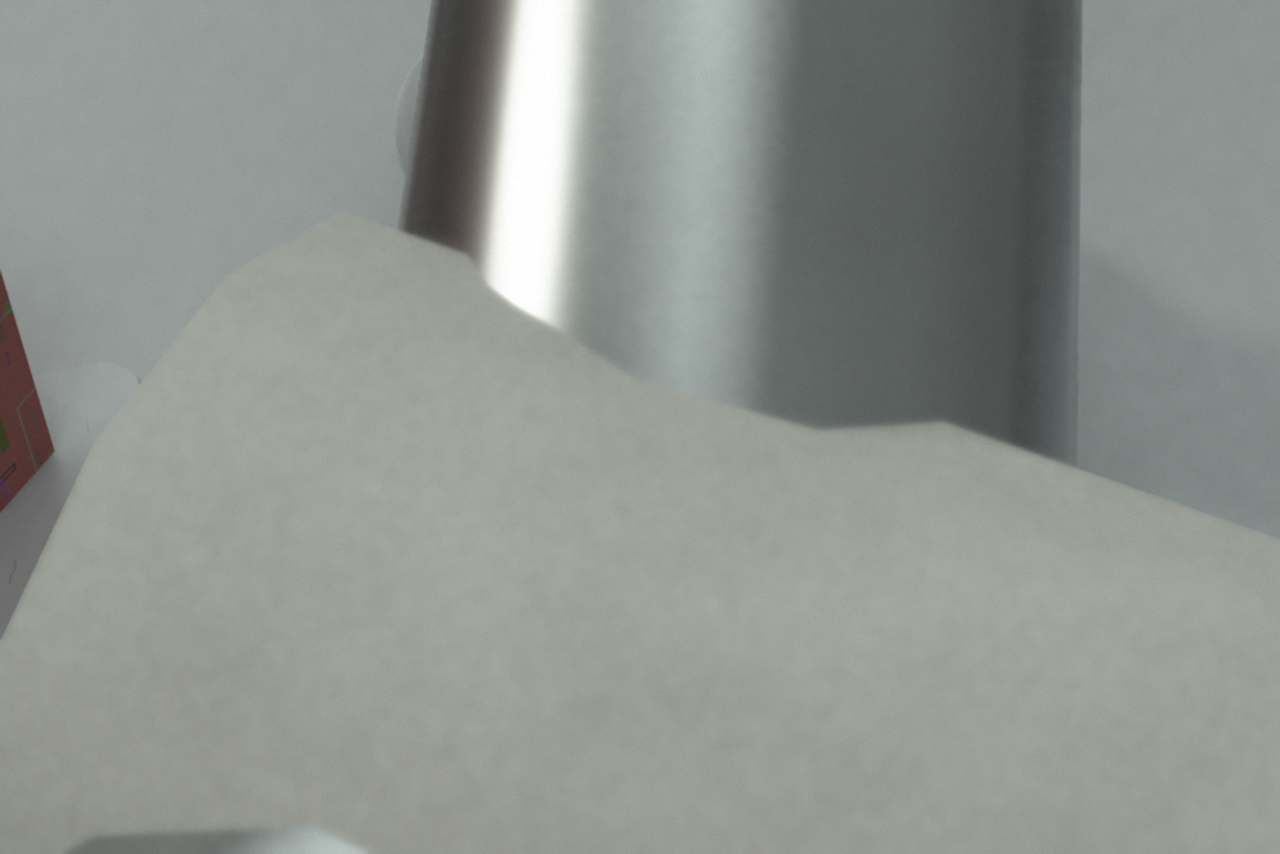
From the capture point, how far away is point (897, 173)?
17.0 cm

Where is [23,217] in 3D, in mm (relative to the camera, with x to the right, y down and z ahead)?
(-160, -54, 618)

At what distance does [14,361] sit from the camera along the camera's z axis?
536 mm

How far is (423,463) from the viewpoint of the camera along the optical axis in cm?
15.2

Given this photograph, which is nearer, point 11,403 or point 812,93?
point 812,93

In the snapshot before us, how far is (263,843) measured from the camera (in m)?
0.14

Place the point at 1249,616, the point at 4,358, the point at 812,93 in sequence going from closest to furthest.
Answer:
the point at 1249,616, the point at 812,93, the point at 4,358

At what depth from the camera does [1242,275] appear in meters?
0.61

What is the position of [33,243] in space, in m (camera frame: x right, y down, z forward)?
(-0.156, -0.047, 0.613)

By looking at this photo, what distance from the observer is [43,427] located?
21.98 inches

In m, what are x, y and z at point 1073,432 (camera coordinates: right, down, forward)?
(0.033, 0.000, 0.184)

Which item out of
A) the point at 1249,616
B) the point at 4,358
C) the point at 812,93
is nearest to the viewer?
the point at 1249,616

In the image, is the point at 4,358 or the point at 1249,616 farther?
the point at 4,358

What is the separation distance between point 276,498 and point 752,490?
0.03 metres

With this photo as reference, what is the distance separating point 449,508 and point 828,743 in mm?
29

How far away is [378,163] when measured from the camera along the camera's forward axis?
631 millimetres

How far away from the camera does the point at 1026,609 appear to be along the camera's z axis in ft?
0.48

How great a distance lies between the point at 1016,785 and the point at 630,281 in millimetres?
46

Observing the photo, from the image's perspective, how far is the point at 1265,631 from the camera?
14.6cm

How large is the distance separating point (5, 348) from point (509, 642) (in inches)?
16.15

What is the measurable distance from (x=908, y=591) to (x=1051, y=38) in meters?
0.06
